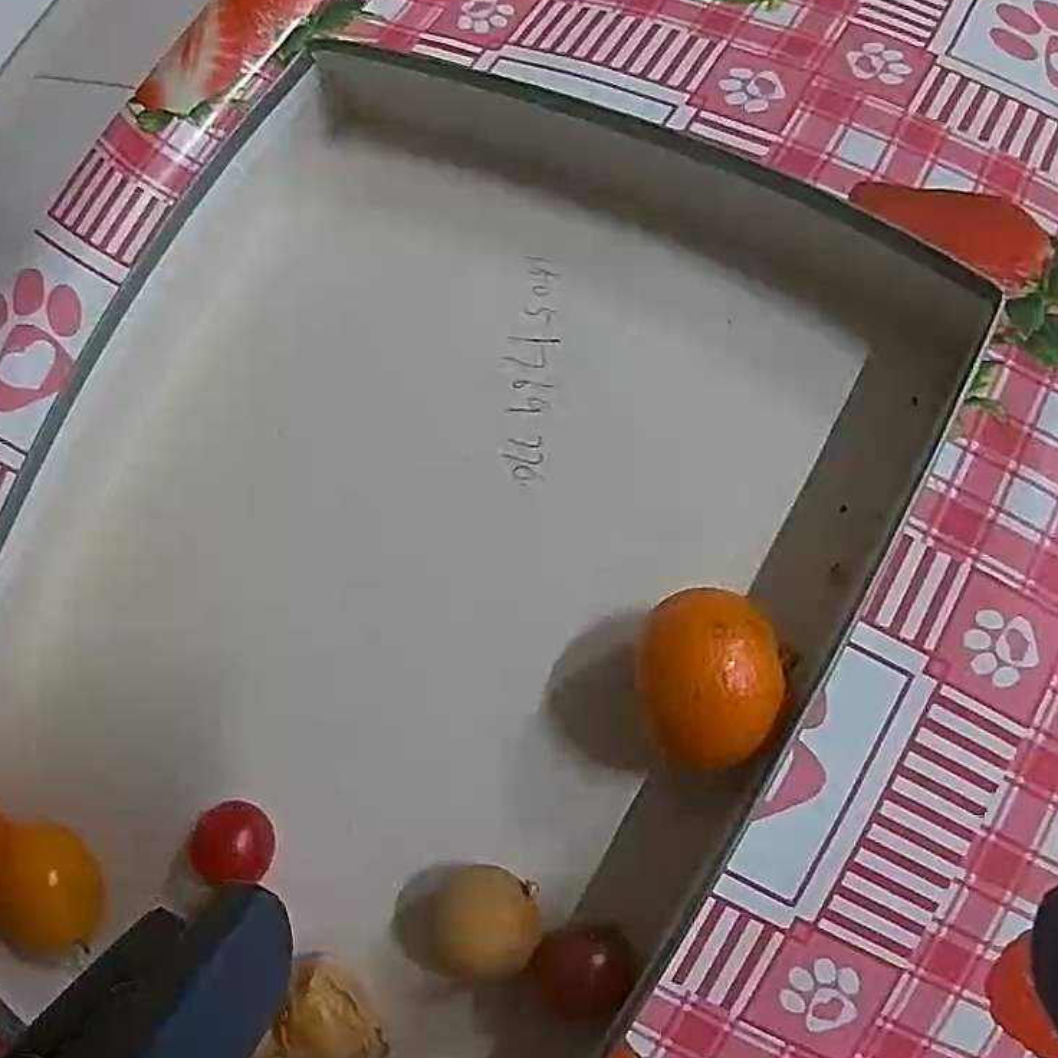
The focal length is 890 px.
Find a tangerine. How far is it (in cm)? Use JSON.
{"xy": [707, 664], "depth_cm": 17.6}
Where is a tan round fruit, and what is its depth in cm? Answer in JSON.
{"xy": [483, 912], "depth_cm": 18.5}
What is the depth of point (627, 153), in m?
0.205
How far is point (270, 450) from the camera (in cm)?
22.7
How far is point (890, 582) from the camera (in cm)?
21.2
